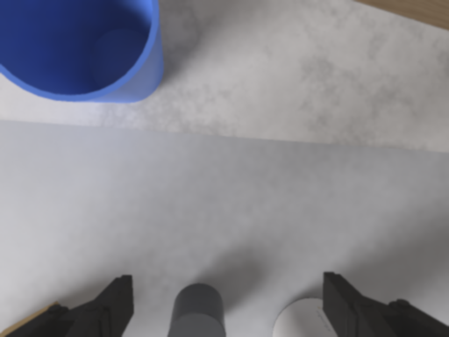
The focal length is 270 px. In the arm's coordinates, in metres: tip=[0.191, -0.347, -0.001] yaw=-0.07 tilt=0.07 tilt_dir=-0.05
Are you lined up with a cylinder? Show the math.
Cylinder: at (197, 312)
Spot straight below the gripper: (219, 231)
Gap right in the image ≈ -0.019 m
Gap up in the image ≈ -0.046 m
Image right, in the arm's axes = (cos(yaw), sin(yaw)) = (cos(-0.07), sin(-0.07)) = (0.998, -0.070)
Image up, in the arm's axes = (-sin(yaw), cos(yaw)) = (0.070, 0.998)
Move = gap right × image right + gap up × image up = -0.019 × (0.998, -0.070) + (-0.046) × (0.070, 0.998) = (-0.022, -0.045) m
New position = tip + move = (0.191, -0.347) + (-0.022, -0.045) = (0.169, -0.392) m
Distance to move = √((-0.022)² + (-0.045)²) = 0.050 m
Lined up (within 0.02 m)? 0.050 ≥ 0.02, so no
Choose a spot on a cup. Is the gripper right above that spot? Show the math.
Cup: at (82, 48)
Spot straight below the gripper: (219, 231)
Gap right in the image ≈ -0.098 m
Gap up in the image ≈ 0.146 m
Image right, in the arm's axes = (cos(yaw), sin(yaw)) = (cos(-0.07), sin(-0.07)) = (0.998, -0.070)
Image up, in the arm's axes = (-sin(yaw), cos(yaw)) = (0.070, 0.998)
Move = gap right × image right + gap up × image up = -0.098 × (0.998, -0.070) + 0.146 × (0.070, 0.998) = (-0.088, 0.153) m
New position = tip + move = (0.191, -0.347) + (-0.088, 0.153) = (0.103, -0.194) m
Distance to move = √((-0.088)² + 0.153²) = 0.177 m
Lined up (within 0.02 m)? 0.177 ≥ 0.02, so no
